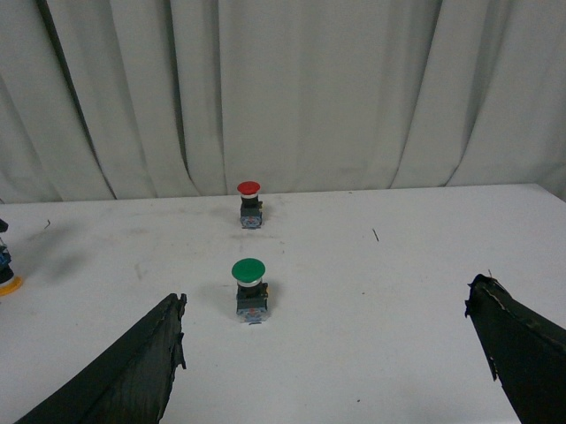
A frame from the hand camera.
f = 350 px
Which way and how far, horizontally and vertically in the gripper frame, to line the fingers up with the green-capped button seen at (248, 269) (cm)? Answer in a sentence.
It's 4.8 cm to the left and 18.1 cm down in the gripper's frame.
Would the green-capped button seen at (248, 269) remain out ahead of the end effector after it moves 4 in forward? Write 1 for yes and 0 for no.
1
